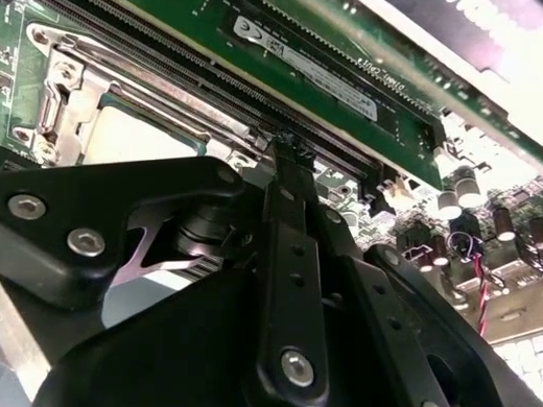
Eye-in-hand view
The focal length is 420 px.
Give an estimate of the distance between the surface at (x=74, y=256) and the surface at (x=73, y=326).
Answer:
12 mm.
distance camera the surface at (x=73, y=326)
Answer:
68 mm.
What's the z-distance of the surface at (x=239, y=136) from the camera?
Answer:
154 mm.
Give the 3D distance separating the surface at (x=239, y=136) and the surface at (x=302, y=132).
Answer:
24 mm.
